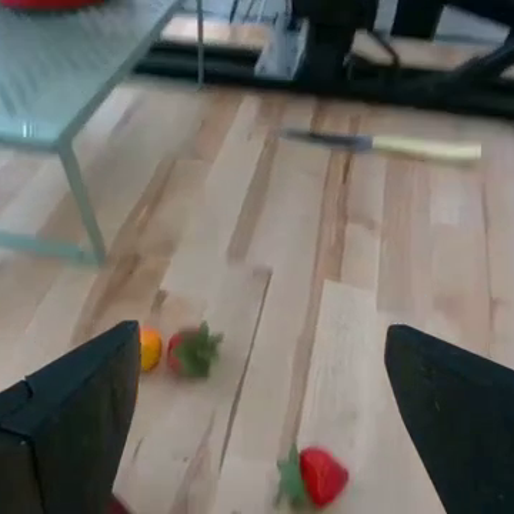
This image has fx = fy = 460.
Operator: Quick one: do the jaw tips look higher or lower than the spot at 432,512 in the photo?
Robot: higher
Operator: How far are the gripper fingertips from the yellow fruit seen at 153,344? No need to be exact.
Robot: approx 9 inches
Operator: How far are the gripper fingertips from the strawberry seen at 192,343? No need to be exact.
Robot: approx 8 inches
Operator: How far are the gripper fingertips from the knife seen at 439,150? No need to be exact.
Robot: approx 18 inches
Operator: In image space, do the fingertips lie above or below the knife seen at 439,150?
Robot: below
